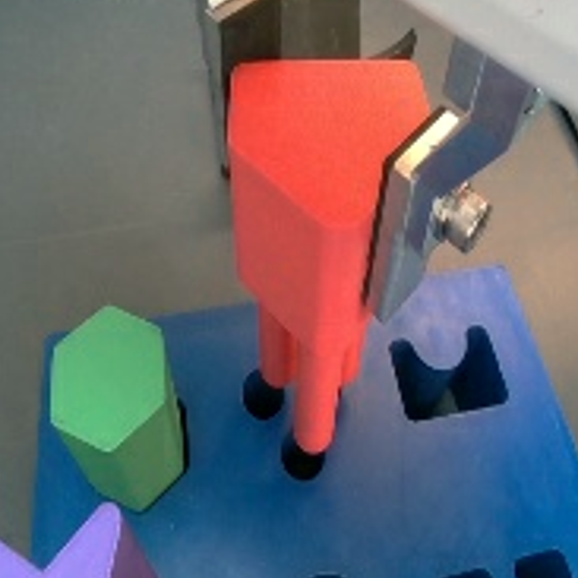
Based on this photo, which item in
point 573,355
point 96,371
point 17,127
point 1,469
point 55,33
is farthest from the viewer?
point 55,33

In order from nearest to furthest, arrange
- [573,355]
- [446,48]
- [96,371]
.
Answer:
[96,371] → [573,355] → [446,48]

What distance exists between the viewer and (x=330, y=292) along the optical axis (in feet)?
0.42

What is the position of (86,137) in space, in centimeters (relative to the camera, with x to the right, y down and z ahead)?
(-14.3, -8.0, 34.8)

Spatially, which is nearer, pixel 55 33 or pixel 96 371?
pixel 96 371

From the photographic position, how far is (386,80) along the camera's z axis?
0.14 meters

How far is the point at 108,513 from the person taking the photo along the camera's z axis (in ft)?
0.31

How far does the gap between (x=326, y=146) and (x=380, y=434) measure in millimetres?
118

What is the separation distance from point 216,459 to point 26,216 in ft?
0.65

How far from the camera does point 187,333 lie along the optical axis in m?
0.23

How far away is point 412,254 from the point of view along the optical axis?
124 millimetres

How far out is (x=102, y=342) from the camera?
167 millimetres

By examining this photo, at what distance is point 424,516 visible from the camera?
200mm

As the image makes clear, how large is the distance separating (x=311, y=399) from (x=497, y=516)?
93 millimetres

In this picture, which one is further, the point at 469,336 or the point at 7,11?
the point at 7,11

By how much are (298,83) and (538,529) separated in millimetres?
165

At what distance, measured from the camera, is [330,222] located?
0.379 feet

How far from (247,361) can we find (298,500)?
5.3cm

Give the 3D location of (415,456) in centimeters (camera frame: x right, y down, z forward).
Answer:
(5.4, 5.4, 21.0)

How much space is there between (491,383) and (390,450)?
6.5 cm

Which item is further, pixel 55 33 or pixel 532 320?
pixel 55 33

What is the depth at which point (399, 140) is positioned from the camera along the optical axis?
129 millimetres

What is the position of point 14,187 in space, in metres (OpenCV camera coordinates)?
(-0.181, -0.050, 0.323)
